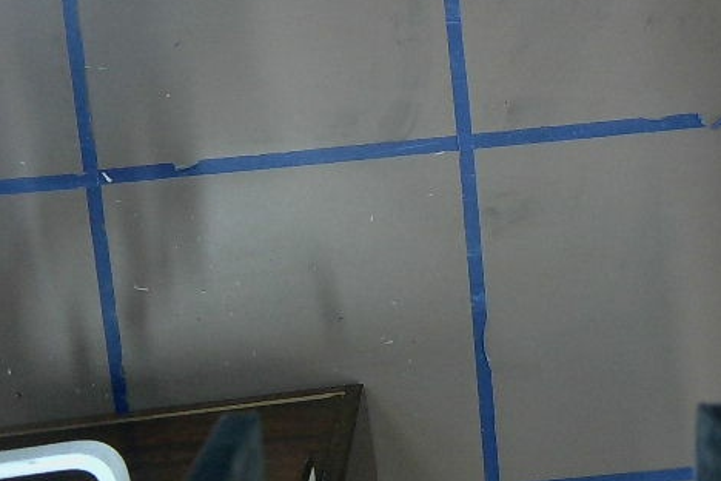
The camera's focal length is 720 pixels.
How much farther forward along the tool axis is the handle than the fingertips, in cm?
18 cm
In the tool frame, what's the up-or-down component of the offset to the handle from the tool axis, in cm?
down 11 cm
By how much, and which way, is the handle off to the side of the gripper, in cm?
left 17 cm
